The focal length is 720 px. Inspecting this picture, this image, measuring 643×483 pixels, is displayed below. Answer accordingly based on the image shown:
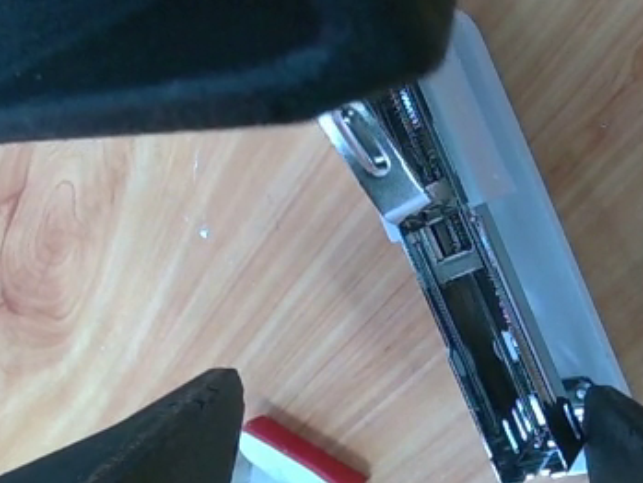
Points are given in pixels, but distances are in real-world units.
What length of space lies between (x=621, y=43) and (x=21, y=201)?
197 millimetres

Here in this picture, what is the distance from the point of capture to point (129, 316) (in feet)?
0.773

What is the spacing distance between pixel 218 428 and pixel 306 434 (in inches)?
2.92

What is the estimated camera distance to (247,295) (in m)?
0.206

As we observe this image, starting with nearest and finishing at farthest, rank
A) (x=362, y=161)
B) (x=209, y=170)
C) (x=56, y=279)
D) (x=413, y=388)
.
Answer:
1. (x=362, y=161)
2. (x=413, y=388)
3. (x=209, y=170)
4. (x=56, y=279)

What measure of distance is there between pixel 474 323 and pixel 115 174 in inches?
5.20

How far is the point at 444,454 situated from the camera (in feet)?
0.588

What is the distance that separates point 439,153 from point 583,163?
3.6cm

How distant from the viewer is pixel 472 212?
0.132m

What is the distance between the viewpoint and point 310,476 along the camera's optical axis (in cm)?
19.3

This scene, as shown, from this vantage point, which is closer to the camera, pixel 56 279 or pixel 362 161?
pixel 362 161

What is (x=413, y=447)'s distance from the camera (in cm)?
18.4

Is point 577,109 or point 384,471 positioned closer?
point 577,109

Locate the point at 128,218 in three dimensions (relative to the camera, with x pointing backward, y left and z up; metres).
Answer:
(-0.227, 0.057, 0.006)

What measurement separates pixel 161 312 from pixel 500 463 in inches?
4.92

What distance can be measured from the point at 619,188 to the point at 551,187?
14 mm

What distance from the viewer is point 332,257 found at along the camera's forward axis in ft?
0.613

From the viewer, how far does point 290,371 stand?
203mm

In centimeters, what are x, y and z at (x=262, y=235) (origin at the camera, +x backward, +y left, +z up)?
(-19.9, 1.5, 0.1)

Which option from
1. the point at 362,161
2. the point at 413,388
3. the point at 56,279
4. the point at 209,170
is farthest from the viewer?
the point at 56,279

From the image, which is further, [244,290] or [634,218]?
[244,290]

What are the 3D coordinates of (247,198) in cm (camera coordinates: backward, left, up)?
(-19.9, 1.9, 1.1)

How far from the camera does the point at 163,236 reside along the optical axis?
0.722 ft
